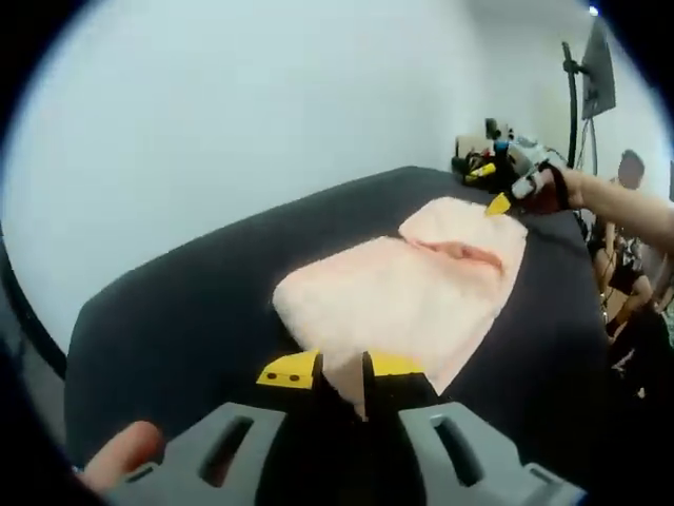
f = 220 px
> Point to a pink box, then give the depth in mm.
Not found.
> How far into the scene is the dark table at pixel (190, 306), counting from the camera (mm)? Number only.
227
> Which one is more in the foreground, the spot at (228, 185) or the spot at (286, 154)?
spot at (228, 185)
